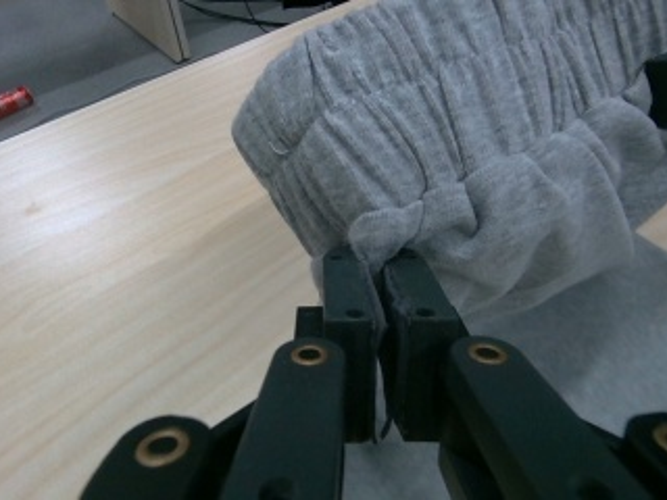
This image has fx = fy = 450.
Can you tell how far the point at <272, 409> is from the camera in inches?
2.4 inches

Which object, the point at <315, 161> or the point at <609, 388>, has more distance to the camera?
The point at <609, 388>

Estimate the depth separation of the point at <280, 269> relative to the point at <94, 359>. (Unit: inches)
1.4 inches

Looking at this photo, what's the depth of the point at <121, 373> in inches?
8.6 inches

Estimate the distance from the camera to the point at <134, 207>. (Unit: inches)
11.3 inches

